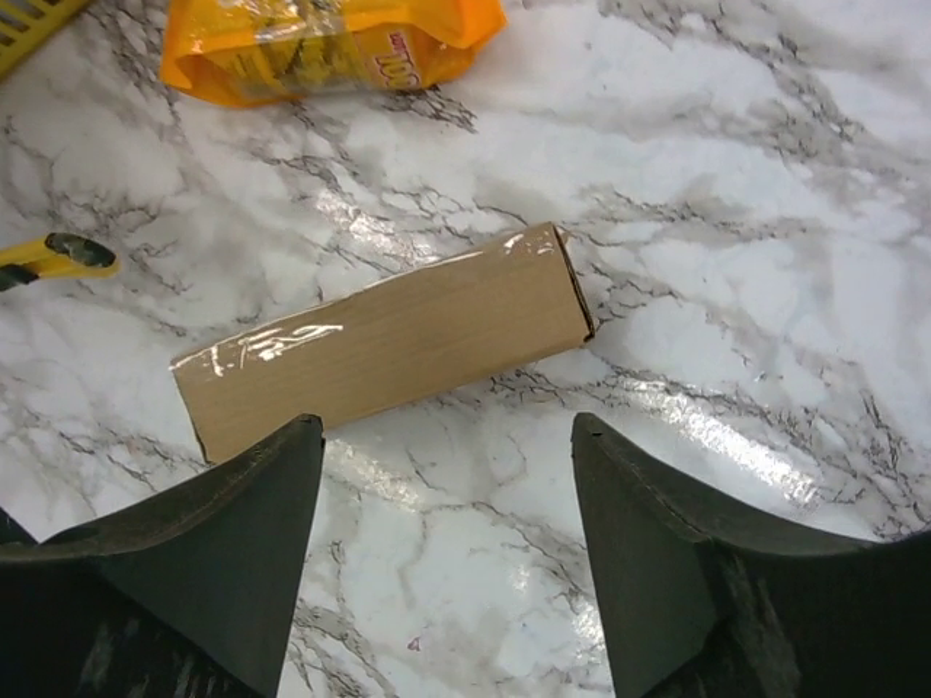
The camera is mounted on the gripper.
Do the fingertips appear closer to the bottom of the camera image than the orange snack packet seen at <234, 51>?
Yes.
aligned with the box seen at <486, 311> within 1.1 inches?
No
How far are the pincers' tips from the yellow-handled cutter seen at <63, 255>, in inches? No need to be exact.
The gap is 10 inches.
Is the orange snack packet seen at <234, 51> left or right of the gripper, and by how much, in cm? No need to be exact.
It comes to 12 centimetres left.
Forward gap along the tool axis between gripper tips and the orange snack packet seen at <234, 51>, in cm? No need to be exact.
24 centimetres ahead.
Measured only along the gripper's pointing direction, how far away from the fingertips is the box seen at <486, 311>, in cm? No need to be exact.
8 centimetres in the pointing direction.
